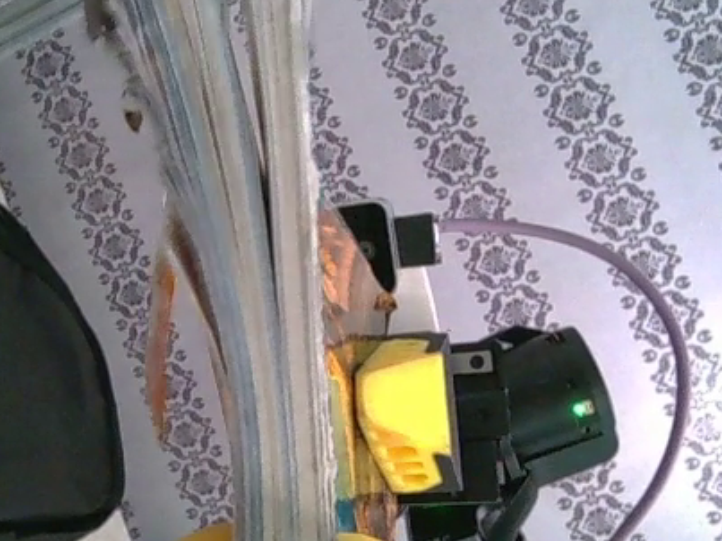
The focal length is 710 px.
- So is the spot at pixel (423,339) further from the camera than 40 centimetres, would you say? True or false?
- false
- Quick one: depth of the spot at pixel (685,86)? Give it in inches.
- It's roughly 30.0 inches from the lens.
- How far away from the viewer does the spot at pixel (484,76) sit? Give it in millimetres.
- Close to 783 millimetres.
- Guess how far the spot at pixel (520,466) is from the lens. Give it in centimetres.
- 36.7 centimetres.
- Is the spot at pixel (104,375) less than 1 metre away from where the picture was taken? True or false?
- true
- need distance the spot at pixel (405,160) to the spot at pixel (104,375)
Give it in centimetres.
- Roughly 39.9 centimetres in a straight line.
